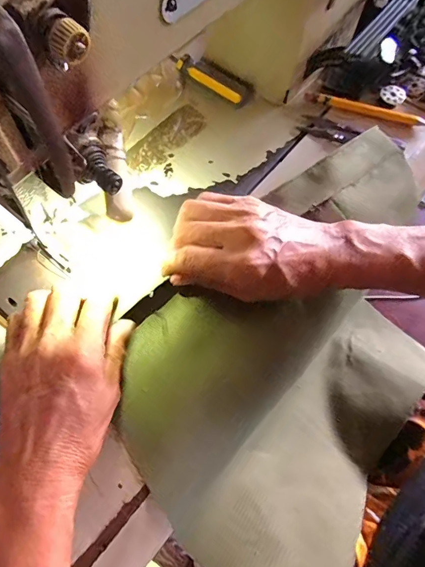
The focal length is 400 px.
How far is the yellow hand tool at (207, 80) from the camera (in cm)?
41.2
